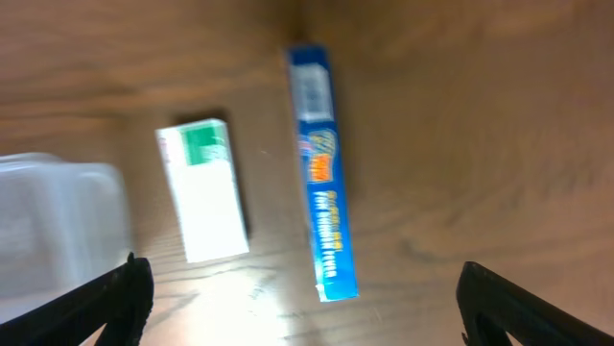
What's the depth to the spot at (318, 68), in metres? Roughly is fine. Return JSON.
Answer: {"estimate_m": 0.20}
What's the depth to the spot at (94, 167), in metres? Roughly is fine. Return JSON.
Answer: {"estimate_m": 0.29}
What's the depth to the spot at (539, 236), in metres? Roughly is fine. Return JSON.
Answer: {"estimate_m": 0.33}
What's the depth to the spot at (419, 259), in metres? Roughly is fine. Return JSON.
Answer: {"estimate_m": 0.32}
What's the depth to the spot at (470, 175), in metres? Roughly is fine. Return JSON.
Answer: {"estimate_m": 0.32}
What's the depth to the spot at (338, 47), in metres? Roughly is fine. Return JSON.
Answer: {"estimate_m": 0.30}
